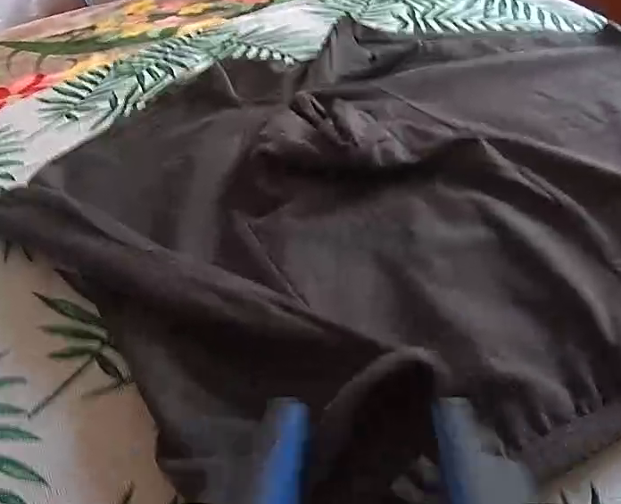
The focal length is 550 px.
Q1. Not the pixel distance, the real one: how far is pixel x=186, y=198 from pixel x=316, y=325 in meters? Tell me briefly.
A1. Roughly 0.095 m in a straight line.

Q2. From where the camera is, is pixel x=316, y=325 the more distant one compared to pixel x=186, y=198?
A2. No

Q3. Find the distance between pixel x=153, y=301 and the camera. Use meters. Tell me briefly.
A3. Somewhere near 0.192 m.

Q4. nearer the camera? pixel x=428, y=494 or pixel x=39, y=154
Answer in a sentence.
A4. Pixel x=428, y=494 is nearer the lens.

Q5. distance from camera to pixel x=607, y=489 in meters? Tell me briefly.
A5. Around 0.137 m.

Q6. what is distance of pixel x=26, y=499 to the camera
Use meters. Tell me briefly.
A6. Estimated at 0.154 m.

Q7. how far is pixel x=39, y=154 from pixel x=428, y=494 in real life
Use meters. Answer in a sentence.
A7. I get 0.281 m.

